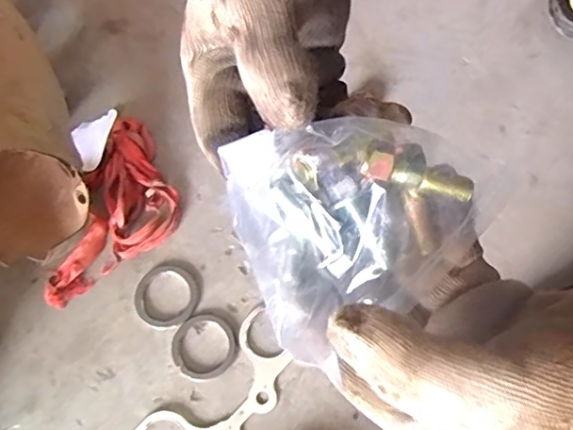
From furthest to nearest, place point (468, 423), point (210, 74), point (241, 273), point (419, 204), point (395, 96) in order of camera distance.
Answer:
point (395, 96)
point (241, 273)
point (210, 74)
point (419, 204)
point (468, 423)

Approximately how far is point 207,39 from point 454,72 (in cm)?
37.0

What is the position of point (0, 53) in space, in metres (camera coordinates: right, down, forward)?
(-0.242, -0.137, 0.470)

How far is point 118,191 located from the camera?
52.0 cm

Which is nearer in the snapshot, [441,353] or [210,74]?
[441,353]

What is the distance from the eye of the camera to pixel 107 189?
523mm

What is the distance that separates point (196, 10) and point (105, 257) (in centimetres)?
31.3

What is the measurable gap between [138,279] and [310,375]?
0.178 meters

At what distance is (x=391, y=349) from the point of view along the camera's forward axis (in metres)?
0.179

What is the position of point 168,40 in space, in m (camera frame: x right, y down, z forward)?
(-0.127, -0.188, 0.592)

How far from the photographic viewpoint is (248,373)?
468 millimetres

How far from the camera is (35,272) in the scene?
0.503 meters

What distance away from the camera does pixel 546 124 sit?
529 mm

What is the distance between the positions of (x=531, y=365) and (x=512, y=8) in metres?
0.518

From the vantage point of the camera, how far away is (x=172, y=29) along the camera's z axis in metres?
0.596

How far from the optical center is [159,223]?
0.503 metres

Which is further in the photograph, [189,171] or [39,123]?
[189,171]

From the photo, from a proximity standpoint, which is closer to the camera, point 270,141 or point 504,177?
point 270,141

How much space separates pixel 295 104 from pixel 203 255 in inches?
12.13

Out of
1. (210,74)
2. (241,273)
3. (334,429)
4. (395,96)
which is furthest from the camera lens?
(395,96)

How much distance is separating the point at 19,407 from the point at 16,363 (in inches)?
1.50

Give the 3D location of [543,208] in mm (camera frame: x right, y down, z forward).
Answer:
(235, -6, 492)

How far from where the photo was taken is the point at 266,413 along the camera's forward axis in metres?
0.455
